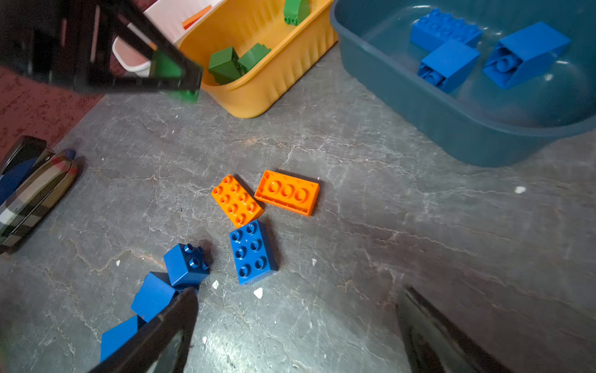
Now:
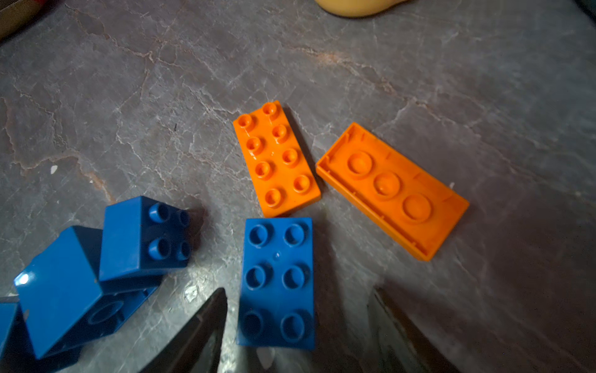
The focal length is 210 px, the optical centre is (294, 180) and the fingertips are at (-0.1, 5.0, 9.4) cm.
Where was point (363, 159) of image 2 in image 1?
[275, 184]
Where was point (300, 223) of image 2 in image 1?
[252, 223]
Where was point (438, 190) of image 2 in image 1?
[307, 183]
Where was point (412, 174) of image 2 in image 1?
[296, 181]
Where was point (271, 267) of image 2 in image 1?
[245, 246]
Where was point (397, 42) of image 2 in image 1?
[280, 121]
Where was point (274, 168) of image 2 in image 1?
[236, 206]
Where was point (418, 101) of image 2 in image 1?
[296, 146]
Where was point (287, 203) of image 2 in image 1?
[247, 219]
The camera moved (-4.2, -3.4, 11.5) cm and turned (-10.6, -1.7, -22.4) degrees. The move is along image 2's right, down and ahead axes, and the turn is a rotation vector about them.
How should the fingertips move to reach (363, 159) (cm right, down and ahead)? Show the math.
Match in image 1: (275, 184)
Lens distortion: small
With the camera's turn undone = (275, 184) rotated by (10.6, 1.7, 22.4) degrees = (288, 139)
Disparity in x = 288 − 363 = -75 px
Pixels from centre = 288 − 294 = -6 px
Depth = (focal length × move right − pixels from centre × move ahead) ÷ disparity = (210 × (-4.2) − (-6) × 11.5) ÷ (-75) = (-882 − (-69)) ÷ (-75) = -813 ÷ (-75) = 10.8 cm
Right of the camera = (x − centre x) × depth ÷ focal length = (363 − 294) × 10.8 ÷ 210 = 3.5 cm
Down from the camera = (y − centre y) × depth ÷ focal length = (159 − 180) × 10.8 ÷ 210 = -1.1 cm
From the fingertips = (right, down, depth) − fingertips = (3.5, -1.1, 10.8) − (-0.1, 5.0, 9.4) = (3.6, -6.1, 1.4) cm
Is that point where the fingertips would close? no
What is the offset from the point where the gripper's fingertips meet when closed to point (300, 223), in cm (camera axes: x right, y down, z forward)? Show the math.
Match in image 1: (252, 223)
Lens distortion: small
With the camera's turn undone = (252, 223) rotated by (10.6, 1.7, 22.4) degrees = (253, 167)
Disparity in y = 167 − 223 = -56 px
Pixels from centre = 167 − 180 = -13 px
Depth = (focal length × move down − pixels from centre × move ahead) ÷ disparity = (210 × (-3.4) − (-13) × 11.5) ÷ (-56) = (-714 − (-149.5)) ÷ (-56) = -564.5 ÷ (-56) = 10.1 cm
Right of the camera ≈ 0.3 cm
Down from the camera ≈ 1.9 cm
From the fingertips = (right, down, depth) − fingertips = (0.3, 1.9, 10.1) − (-0.1, 5.0, 9.4) = (0.4, -3.1, 0.7) cm
Is that point where the fingertips would close? no
